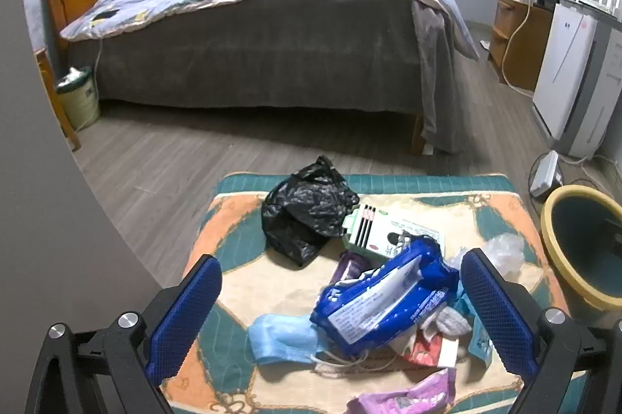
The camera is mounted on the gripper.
How far is the bin at (581,235) from me, looking through this camera?
Answer:
roughly 18.1 in
Could you estimate how far the cushion at (236,235) is from the camera?
Answer:
roughly 15.8 in
Please compare the pink packet at (398,399) and the black bag at (306,212) and say which is nearer to the camera.
Answer:
the pink packet
Would the black bag at (306,212) make it through a 7.6 in-wide passage? Answer yes or no.
Answer:
yes
Compute the depth of the pale blue mask at (281,338) in camera coordinates.
Answer:
roughly 10.5 in
